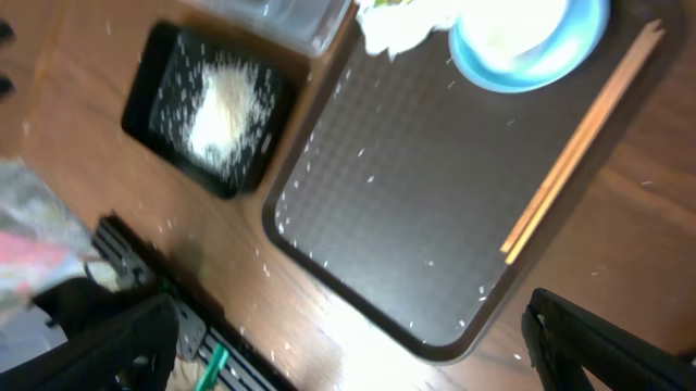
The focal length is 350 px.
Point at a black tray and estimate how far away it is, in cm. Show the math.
Pixel: (462, 142)
Opposite edges: (354, 46), (544, 176)
Apparent size = sqrt((544 - 354)**2 + (176 - 46)**2) = 230 px
Real size ~ 25.8 cm
Depth = focal length * real size / apparent size = 350 * 25.8 / 230 = 39.3 cm
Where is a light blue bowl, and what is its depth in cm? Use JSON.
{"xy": [571, 42], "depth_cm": 30.0}
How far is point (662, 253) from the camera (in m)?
0.30
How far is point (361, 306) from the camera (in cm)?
41.5
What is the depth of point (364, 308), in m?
0.41
